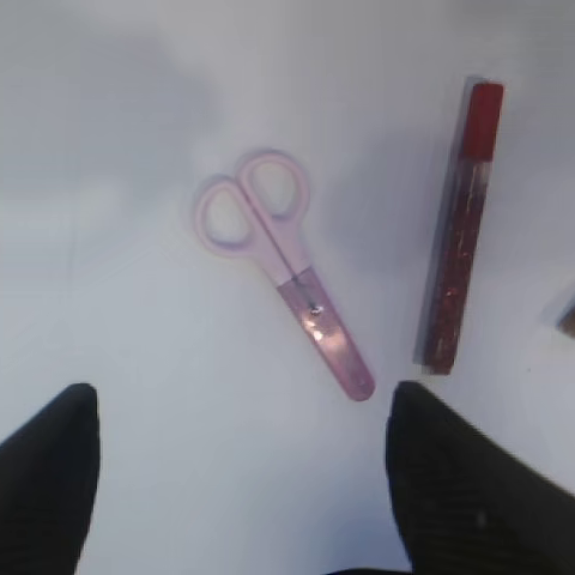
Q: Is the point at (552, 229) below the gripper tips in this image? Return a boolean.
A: False.
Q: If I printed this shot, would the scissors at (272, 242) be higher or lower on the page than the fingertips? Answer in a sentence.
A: In the shot, the scissors at (272, 242) appears higher than the fingertips.
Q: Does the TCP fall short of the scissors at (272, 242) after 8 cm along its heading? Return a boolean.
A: true
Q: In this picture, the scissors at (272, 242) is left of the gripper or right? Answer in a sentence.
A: It's right for the scissors at (272, 242).
